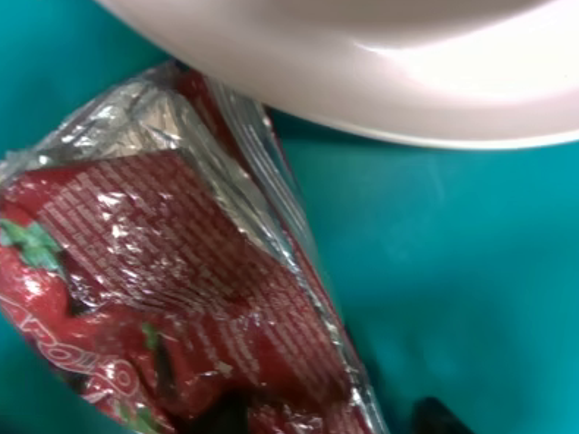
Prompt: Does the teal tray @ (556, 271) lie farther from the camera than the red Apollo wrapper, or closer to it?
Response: farther

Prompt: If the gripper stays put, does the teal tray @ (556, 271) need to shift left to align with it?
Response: Yes.

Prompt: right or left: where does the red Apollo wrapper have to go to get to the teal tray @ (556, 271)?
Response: right

